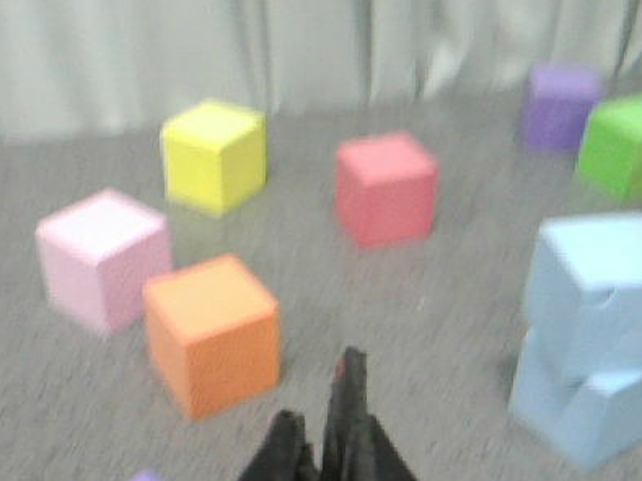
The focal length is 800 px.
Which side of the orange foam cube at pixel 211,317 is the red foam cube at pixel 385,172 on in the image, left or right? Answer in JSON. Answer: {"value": "right"}
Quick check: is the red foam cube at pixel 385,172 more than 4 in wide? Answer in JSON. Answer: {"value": false}
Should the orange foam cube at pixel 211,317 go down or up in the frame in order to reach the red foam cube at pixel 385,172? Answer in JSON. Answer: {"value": "up"}
